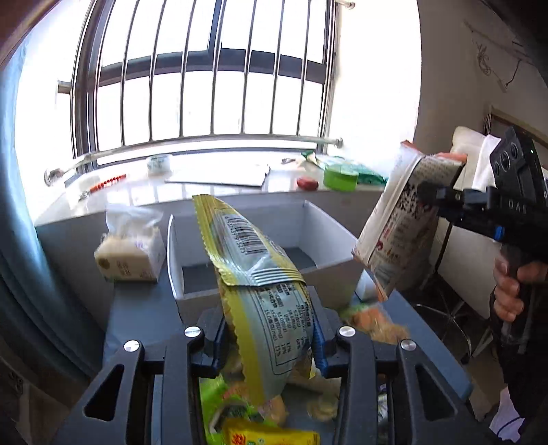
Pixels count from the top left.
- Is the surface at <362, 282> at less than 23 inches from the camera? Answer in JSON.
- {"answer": true}
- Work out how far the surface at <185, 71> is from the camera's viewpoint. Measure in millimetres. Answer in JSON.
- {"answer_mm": 578}
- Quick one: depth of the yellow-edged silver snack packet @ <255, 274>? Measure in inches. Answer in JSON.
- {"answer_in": 3.5}
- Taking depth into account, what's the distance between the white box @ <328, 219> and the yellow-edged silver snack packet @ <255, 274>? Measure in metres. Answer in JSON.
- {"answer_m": 0.339}
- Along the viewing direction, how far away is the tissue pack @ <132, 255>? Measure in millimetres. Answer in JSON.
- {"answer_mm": 328}
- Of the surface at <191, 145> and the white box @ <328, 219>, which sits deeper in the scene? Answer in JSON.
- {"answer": "surface at <191, 145>"}
